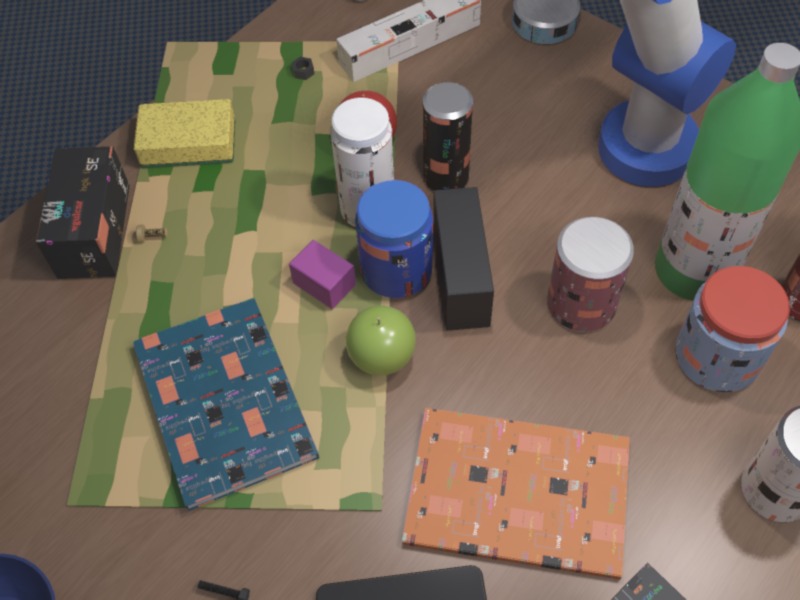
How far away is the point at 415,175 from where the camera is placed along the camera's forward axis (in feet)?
3.74

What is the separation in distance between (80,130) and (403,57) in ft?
3.70

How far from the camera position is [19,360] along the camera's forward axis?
1021 millimetres

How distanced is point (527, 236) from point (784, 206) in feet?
0.97

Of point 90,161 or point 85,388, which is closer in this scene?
point 85,388

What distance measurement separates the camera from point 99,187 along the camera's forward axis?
104.8 cm

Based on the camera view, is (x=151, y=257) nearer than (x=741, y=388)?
No

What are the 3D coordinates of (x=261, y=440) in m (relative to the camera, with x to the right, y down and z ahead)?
(-0.135, 0.137, 0.948)

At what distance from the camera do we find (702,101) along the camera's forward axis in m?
1.03

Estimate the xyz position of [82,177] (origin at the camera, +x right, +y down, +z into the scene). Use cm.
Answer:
(-34.6, -13.3, 105.6)

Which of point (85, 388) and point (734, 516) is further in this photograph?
point (85, 388)

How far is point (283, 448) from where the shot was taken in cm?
94.3

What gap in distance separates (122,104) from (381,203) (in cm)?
136.5

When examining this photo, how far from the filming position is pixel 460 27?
4.103 feet

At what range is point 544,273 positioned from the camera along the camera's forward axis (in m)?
1.06

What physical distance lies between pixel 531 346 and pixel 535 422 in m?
0.09

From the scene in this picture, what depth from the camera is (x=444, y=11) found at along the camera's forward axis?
122.1 cm
